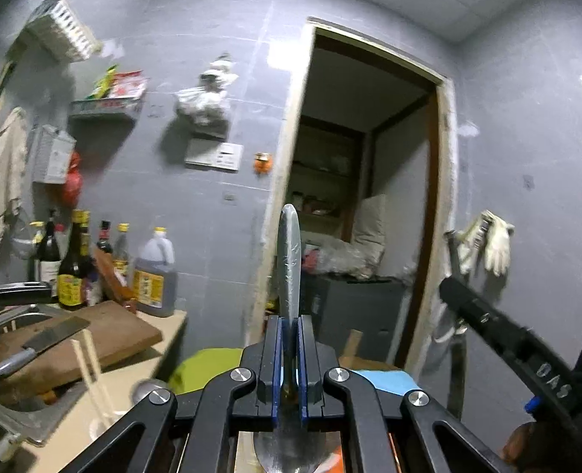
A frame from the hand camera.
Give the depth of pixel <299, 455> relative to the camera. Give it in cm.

Measured from the camera, pixel <299, 455> is 8.1 centimeters away.

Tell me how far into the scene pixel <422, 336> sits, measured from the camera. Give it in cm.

From the viewpoint of this photo, pixel <422, 336> is 95.2 centimeters away.

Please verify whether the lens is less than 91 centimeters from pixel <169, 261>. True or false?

true

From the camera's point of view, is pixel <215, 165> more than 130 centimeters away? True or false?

false

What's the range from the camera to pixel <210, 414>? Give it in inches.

The distance between the lens and pixel <210, 414> is 2.2 inches.

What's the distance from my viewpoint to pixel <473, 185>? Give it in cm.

From where the picture was taken, pixel <473, 185> is about 94.9 centimeters away.

